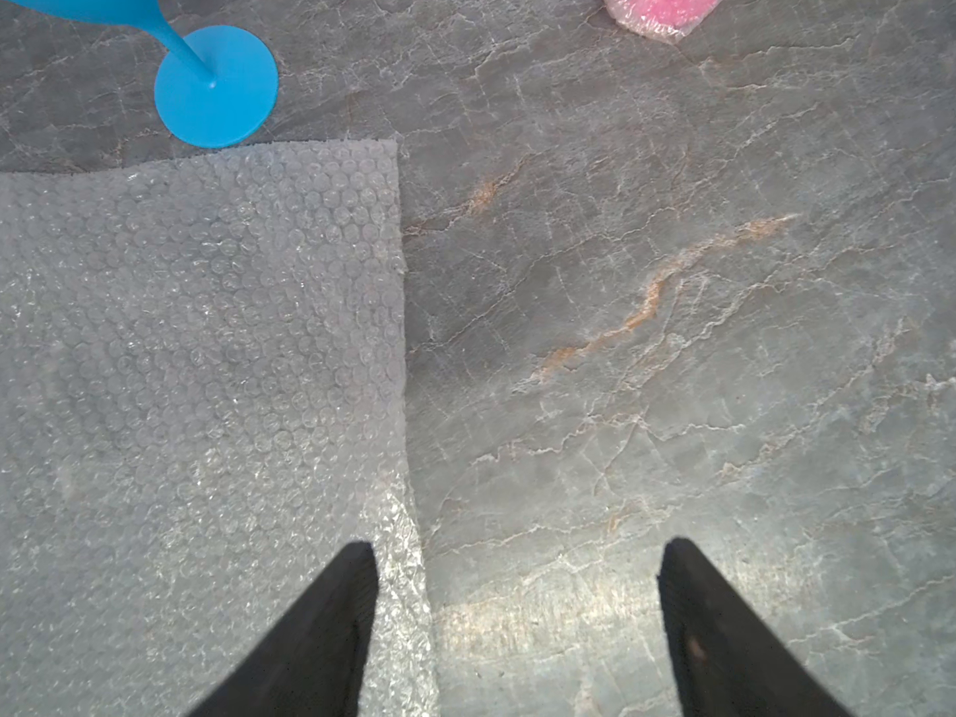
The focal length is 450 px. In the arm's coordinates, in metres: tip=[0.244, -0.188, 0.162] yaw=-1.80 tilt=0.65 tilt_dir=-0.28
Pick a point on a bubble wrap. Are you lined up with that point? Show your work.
Bubble wrap: at (139, 336)
Where the gripper would land if lowered straight down: (498, 467)
Offset right in the picture ≈ -0.203 m
Offset up in the picture ≈ 0.069 m
Picture right, in the arm's axes = (cos(yaw), sin(yaw)) = (cos(-1.80), sin(-1.80)) = (-0.227, -0.974)
Picture up, in the arm's axes = (-sin(yaw), cos(yaw)) = (0.974, -0.227)
Move = offset right × picture right + offset up × picture up = -0.203 × (-0.227, -0.974) + 0.069 × (0.974, -0.227) = (0.113, 0.182) m
Goal = tip + move = (0.244, -0.188) + (0.113, 0.182) = (0.357, -0.006) m
Distance to move = √(0.113² + 0.182²) = 0.214 m
Lined up (within 0.02 m)? 0.214 ≥ 0.02, so no
